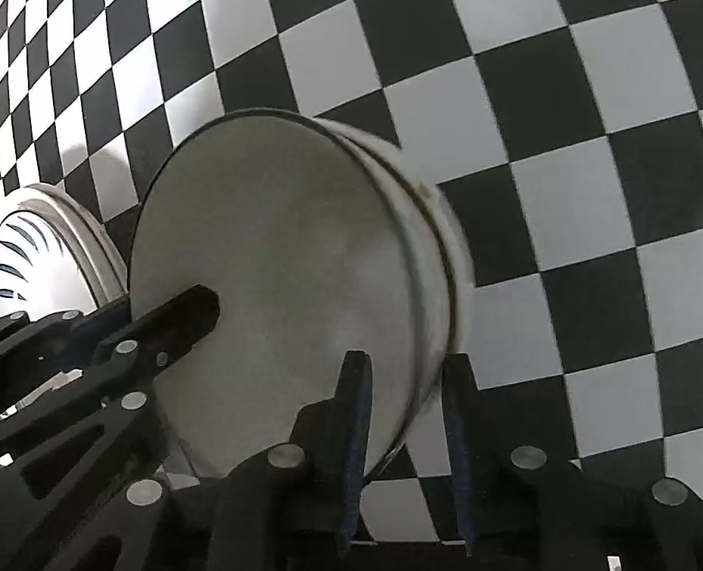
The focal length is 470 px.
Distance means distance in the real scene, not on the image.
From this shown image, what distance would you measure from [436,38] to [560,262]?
0.348 ft

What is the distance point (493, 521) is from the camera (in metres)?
0.065

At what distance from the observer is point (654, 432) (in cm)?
17.4

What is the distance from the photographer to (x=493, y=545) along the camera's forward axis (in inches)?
2.48

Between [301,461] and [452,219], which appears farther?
[452,219]

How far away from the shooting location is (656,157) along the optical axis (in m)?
0.148

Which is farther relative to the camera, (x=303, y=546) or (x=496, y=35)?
(x=496, y=35)

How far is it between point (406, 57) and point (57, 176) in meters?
0.273

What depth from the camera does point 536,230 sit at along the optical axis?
176 millimetres

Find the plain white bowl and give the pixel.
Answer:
(287, 280)

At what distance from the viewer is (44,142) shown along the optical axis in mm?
295

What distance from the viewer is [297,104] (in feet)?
0.667

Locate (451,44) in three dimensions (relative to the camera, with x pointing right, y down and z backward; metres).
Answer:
(0.039, -0.098, -0.169)

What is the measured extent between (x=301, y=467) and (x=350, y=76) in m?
0.168

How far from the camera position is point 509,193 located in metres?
0.176

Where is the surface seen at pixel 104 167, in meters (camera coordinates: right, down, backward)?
(-0.163, -0.072, -0.268)

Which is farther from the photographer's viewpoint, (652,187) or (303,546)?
(652,187)

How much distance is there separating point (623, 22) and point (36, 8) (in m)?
0.422
